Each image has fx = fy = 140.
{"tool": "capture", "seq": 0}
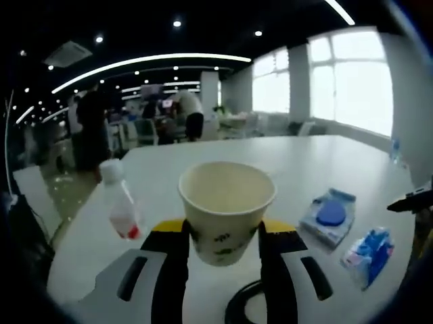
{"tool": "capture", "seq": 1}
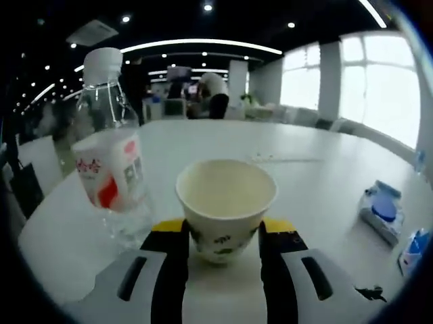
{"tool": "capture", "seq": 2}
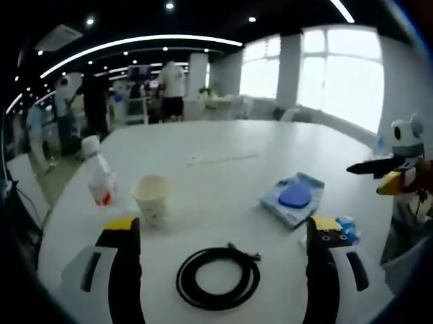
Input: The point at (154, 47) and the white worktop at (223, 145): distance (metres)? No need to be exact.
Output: 5.1
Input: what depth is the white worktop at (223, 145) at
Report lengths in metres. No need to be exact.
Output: 0.6
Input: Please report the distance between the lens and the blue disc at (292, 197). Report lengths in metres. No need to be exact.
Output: 0.3
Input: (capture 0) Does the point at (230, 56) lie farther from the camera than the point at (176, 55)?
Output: yep
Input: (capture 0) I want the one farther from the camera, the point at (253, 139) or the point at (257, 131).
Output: point at (257, 131)
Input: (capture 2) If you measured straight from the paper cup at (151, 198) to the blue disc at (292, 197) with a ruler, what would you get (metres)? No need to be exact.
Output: 0.3
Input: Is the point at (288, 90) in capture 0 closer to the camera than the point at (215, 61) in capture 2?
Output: yep
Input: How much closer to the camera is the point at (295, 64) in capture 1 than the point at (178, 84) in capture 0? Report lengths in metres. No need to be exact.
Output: 2.3
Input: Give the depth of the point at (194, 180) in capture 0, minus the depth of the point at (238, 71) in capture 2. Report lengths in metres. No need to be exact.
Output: -4.1
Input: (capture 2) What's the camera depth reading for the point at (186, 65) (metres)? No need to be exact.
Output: 5.2
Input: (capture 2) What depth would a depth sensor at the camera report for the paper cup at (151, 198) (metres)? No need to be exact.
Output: 0.2
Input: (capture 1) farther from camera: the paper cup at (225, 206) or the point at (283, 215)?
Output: point at (283, 215)
